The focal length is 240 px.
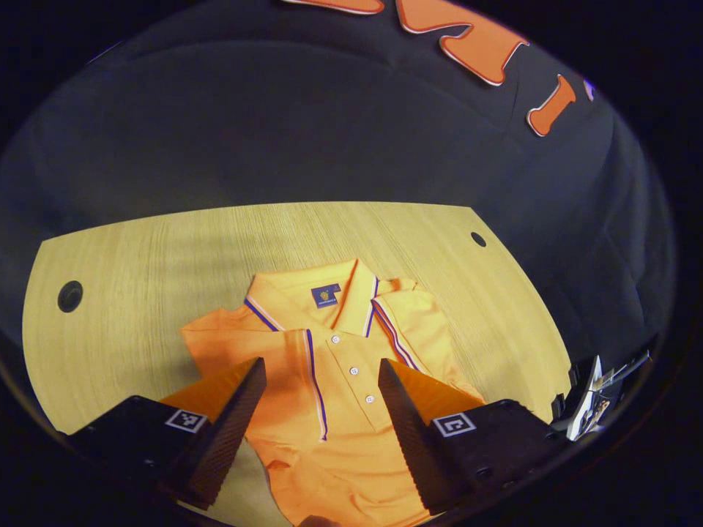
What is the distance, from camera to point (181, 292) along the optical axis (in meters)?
0.248

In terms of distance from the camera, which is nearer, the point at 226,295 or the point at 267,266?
the point at 226,295

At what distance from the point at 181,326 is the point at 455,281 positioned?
18.29 inches

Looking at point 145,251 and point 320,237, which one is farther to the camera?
point 320,237

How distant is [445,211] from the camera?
631 millimetres

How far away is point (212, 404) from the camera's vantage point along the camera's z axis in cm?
7.4

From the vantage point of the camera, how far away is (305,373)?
0.235 metres

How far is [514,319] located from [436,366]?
0.938 ft

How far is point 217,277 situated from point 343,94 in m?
0.342

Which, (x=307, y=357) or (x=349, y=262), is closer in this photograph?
(x=307, y=357)

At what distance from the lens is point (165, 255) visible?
269 millimetres

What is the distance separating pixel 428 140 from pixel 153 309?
0.538m

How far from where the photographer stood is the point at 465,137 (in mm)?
377

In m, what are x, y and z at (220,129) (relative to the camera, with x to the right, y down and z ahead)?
(-0.160, -0.197, 0.218)

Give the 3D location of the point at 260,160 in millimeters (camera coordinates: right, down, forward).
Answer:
(-131, -176, 298)

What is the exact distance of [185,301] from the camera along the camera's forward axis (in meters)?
0.242

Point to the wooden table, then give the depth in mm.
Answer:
(149, 256), 256 mm

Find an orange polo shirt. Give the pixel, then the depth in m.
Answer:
(361,410), 0.224 m

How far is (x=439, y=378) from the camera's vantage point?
273 millimetres
